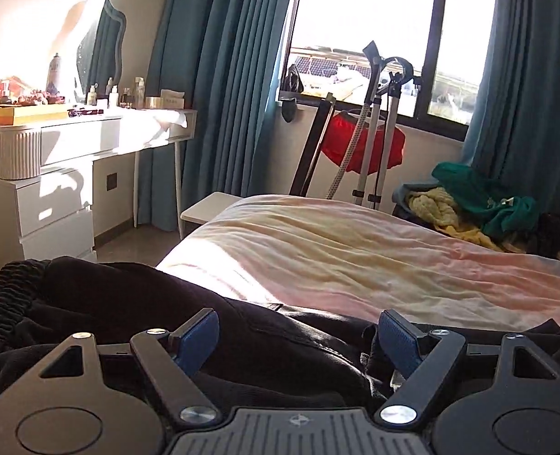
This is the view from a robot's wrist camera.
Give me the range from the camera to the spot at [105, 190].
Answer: 1.731 m
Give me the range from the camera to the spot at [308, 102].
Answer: 1.834 m
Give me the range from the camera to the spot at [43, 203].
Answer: 0.883 m
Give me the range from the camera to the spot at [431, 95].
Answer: 1.759 m
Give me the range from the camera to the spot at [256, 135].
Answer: 1.816 m
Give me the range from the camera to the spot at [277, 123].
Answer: 1.881 m
